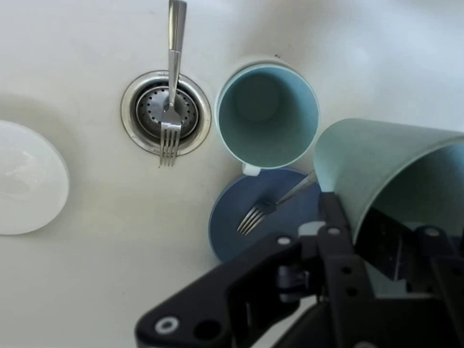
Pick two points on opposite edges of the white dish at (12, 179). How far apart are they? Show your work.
Actual size ≈ 13.7 cm
Opposite edges: (18, 124), (18, 234)
Size in the image = 234 − 124 = 110 px
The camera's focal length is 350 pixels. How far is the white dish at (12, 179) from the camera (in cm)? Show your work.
Depth = focal length × actual size / size in the image = 350 × 13.7 / 110 = 43.6 cm
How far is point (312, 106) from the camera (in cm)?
30.2
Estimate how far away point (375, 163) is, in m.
0.142
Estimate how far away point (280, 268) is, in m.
0.114
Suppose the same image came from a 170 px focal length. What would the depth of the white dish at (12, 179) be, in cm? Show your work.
Depth = focal length × actual size / size in the image = 170 × 13.7 / 110 = 21.2 cm
